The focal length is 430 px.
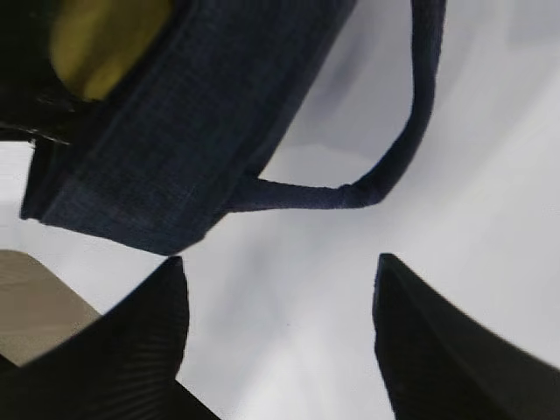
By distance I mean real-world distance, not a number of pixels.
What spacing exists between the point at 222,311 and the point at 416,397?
0.27 meters

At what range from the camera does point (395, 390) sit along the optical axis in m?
0.10

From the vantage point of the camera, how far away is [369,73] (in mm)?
281

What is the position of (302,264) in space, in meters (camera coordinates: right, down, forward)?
(0.015, 0.052, 0.317)

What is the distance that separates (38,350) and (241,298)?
203 millimetres

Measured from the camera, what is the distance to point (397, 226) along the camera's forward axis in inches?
11.61

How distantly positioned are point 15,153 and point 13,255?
0.293ft

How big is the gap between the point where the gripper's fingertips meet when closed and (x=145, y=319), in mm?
43

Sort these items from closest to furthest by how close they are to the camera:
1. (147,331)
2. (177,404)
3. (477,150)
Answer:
1. (147,331)
2. (477,150)
3. (177,404)

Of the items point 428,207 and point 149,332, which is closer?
point 149,332

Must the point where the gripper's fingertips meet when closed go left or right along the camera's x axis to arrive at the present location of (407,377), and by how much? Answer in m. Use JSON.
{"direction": "right", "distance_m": 0.029}

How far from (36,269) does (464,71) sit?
0.37 metres

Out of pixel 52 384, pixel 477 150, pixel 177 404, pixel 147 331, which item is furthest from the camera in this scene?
pixel 177 404

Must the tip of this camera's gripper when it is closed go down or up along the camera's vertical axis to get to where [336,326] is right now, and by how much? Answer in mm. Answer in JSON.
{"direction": "down", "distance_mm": 73}

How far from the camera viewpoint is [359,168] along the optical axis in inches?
11.52

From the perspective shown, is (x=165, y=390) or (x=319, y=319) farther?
(x=319, y=319)

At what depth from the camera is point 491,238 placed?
281 mm

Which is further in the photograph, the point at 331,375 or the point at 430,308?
the point at 331,375

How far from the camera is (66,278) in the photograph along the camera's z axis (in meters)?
0.37

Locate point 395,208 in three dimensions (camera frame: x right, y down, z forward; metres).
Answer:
(0.077, 0.010, 0.293)

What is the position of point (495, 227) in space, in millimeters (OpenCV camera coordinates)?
(138, 22, 279)

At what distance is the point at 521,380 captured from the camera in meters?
0.07

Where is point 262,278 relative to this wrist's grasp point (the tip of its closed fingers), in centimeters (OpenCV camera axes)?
(-1.3, 3.9, 20.7)

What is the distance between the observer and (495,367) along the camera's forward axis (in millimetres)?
69

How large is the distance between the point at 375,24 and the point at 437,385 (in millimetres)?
245

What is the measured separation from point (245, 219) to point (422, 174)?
0.13 m

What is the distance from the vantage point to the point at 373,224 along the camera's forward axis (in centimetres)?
29.9
